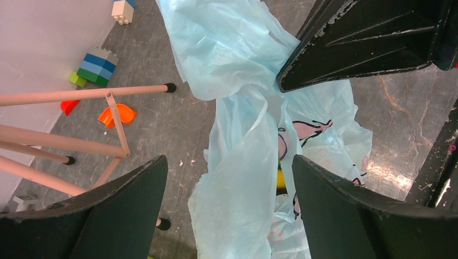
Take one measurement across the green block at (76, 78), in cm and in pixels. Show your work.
Physical size ≈ 3.8 cm
Opposite edges: (70, 74), (84, 84)
Apparent size = sqrt((84 - 70)^2 + (84 - 74)^2) = 17 px
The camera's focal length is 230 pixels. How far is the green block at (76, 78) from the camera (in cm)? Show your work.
Distance = focal length * physical size / apparent size = 230 * 3.8 / 17 = 51.4 cm
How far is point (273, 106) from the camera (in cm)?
15.5
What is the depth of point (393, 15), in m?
0.115
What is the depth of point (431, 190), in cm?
34.1
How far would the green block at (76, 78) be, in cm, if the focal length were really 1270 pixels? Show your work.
Distance = focal length * physical size / apparent size = 1270 * 3.8 / 17 = 283.9 cm
